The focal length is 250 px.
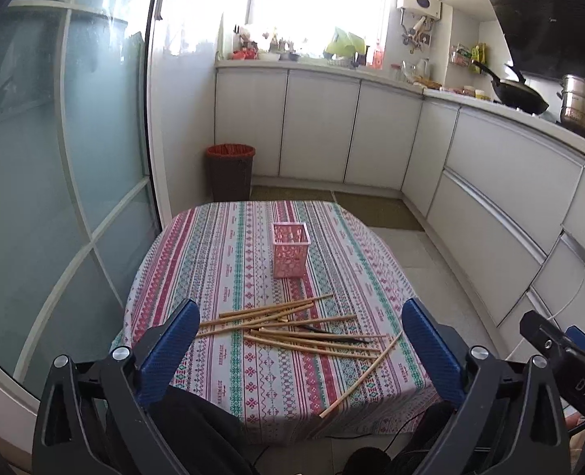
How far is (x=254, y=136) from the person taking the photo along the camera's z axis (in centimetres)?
133.9

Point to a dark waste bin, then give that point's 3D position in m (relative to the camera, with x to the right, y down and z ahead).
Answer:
(229, 172), at (-0.313, -0.322, 1.182)

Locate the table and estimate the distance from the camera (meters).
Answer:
(205, 259), 0.576 meters

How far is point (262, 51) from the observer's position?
1.476 m

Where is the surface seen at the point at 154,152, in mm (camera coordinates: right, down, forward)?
(-331, -201, 504)

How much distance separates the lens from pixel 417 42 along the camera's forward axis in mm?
1294

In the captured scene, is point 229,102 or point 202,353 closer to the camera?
point 202,353

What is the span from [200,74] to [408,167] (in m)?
1.308

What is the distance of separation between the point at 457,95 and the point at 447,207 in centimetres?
55.2

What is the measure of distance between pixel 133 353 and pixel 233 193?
1.257 metres

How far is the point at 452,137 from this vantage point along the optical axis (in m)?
0.943

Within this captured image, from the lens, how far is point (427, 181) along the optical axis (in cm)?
120.1

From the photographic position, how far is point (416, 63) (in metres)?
1.418

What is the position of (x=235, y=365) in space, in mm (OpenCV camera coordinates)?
(-95, 212, 367)

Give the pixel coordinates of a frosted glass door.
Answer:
[60,169]

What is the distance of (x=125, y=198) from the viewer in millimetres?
424

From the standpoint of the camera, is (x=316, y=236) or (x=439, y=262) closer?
(x=316, y=236)

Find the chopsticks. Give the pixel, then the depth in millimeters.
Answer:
[302, 327], 447 millimeters

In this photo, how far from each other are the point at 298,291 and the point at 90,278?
408mm

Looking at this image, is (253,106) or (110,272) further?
(253,106)

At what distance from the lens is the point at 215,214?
0.744m

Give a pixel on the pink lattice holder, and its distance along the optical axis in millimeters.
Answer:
(288, 249), 503 millimeters
